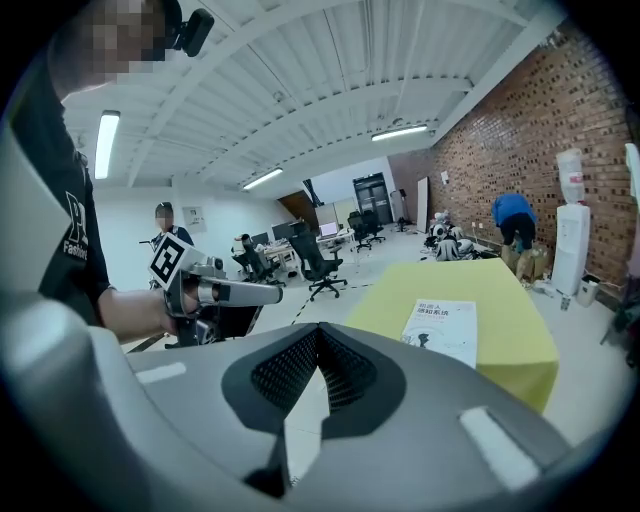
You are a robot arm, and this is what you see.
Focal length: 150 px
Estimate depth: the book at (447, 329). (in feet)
1 foot

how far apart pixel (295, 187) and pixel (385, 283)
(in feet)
15 feet

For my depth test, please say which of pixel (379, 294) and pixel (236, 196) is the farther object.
Pixel (236, 196)

